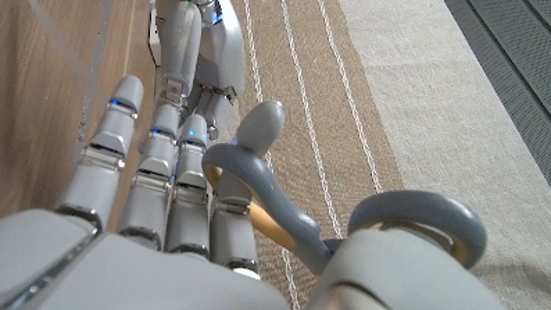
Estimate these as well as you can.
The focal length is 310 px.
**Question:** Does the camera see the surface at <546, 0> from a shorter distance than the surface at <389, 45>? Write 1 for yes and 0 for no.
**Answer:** 0

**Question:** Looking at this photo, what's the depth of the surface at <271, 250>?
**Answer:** 58.4cm

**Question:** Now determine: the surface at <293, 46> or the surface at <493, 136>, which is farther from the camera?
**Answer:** The surface at <293, 46>

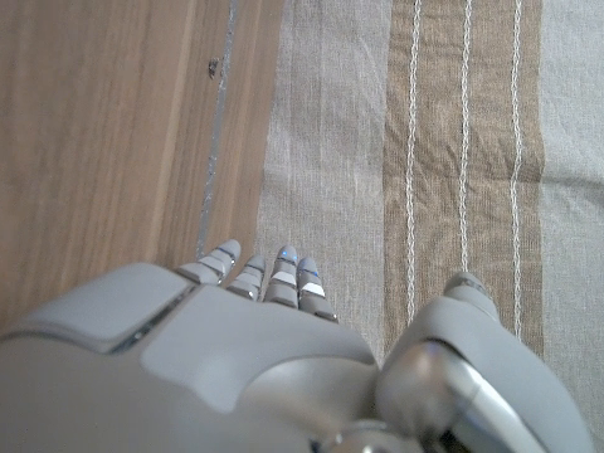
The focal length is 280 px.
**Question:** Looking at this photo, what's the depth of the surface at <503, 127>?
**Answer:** 53.8cm

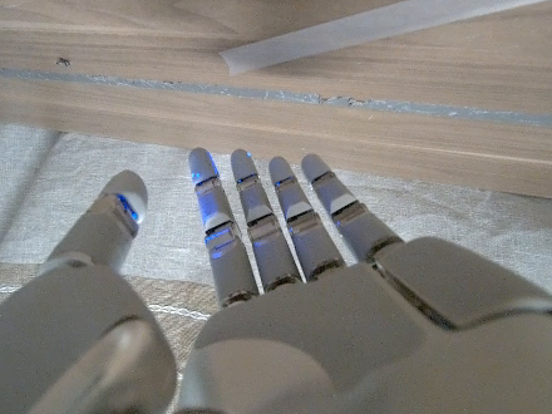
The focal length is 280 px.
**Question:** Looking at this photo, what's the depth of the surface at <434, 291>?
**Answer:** 6.5cm

